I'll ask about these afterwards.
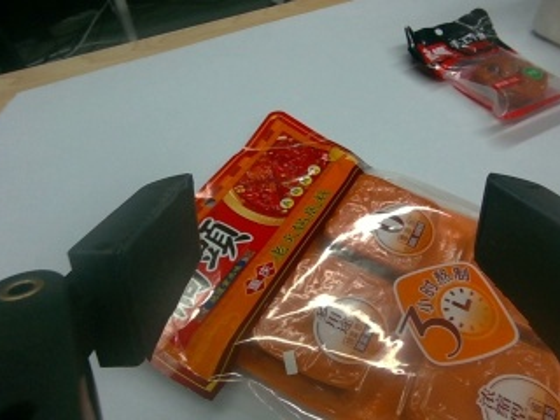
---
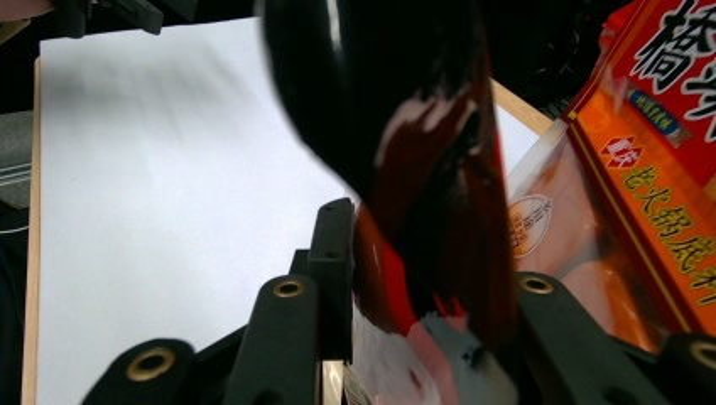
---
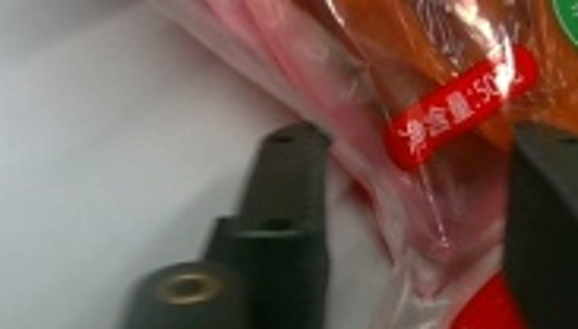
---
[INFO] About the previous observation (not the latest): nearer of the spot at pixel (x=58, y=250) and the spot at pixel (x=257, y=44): the spot at pixel (x=58, y=250)
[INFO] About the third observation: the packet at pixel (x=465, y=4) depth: 3.8 inches
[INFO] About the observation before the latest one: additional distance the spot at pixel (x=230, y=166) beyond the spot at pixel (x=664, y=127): 9.0 inches
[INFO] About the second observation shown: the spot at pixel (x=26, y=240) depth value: 15.1 inches
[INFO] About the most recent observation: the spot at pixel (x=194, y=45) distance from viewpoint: 5.0 inches
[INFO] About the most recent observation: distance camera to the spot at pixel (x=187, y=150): 4.6 inches
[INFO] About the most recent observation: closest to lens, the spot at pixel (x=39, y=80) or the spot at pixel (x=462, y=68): the spot at pixel (x=462, y=68)
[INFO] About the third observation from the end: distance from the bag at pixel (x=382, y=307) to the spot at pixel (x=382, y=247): 1.4 inches
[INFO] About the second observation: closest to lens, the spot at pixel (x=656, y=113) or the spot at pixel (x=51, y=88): the spot at pixel (x=656, y=113)
